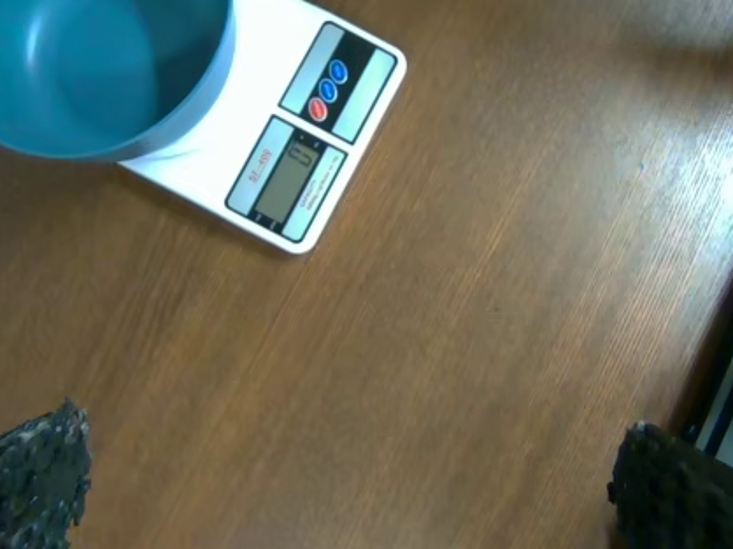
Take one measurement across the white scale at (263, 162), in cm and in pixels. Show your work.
Physical size ≈ 15.1 cm
Edge pixels: (215, 213), (321, 11)
Size in pixels = √((321 - 215)² + (213 - 11)²) = 228 px
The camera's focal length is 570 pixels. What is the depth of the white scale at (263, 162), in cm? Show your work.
Distance = focal length × physical size / size in pixels = 570 × 15.1 / 228 = 37.8 cm
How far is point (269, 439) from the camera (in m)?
0.362
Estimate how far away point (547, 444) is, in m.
0.355
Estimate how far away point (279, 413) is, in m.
0.364
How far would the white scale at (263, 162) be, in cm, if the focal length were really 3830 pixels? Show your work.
Distance = focal length × physical size / size in pixels = 3830 × 15.1 / 228 = 253.7 cm
